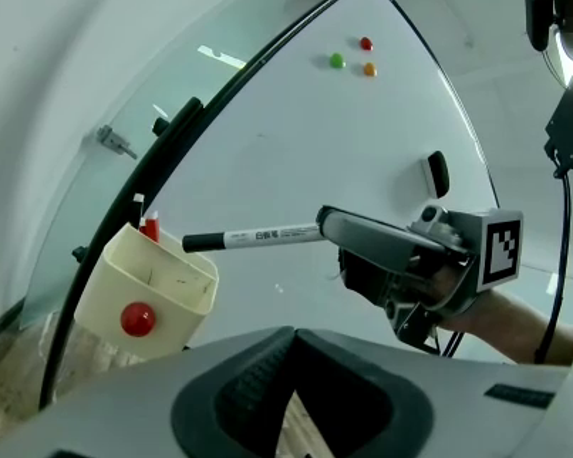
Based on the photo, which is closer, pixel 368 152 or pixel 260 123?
pixel 260 123

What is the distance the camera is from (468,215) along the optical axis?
14.7 centimetres

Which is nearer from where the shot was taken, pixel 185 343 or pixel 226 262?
pixel 185 343

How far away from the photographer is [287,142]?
0.307 m

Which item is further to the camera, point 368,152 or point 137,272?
point 368,152

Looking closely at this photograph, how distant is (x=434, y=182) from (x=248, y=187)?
42.1 cm

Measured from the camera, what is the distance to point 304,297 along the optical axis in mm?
365

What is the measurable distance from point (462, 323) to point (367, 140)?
0.326m

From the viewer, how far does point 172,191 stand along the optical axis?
10.24 inches

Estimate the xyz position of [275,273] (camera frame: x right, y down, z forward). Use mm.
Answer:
(-18, 71, 335)

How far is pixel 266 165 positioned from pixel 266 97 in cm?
10.3

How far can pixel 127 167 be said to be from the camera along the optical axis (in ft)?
2.695

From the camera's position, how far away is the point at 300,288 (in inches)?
14.10

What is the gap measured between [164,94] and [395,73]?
3.061 feet

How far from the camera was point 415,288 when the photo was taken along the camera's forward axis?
17.7 cm

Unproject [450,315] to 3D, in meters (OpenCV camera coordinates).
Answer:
(0.139, 0.075, 0.149)

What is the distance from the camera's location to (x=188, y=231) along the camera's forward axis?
276mm

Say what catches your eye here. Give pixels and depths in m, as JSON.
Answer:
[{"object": "box", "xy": [165, 279], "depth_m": 0.224}, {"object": "red magnet", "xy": [137, 319], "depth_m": 0.157}, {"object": "marker", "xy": [256, 238], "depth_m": 0.180}]
